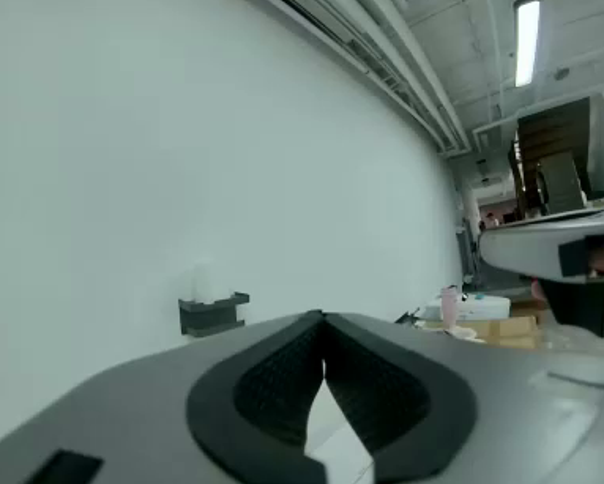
**what is distance between the surface at column 401, row 89 and the surface at column 467, row 256**
Roughly 2.84 meters.

**Where along the depth axis is the surface at column 401, row 89, counting from the camera?**
Roughly 1.86 meters.

**Tell me how far into the scene the surface at column 404, row 240 sits, measured from the camera.**
Roughly 1.73 meters.

**Is the surface at column 413, row 185 in excess of 3.7 meters from the lens? (Y/N)**
N.

**At what distance from the camera does the surface at column 467, row 256 appear?**
Roughly 3.35 meters.

**What's the camera's distance to the surface at column 477, row 44?**
Roughly 1.44 meters.

**How far is the surface at column 402, row 137 from where the picture was taken?**
Roughly 2.07 meters.

**The surface at column 257, row 207 is how far from the camera?**
Roughly 0.83 meters.

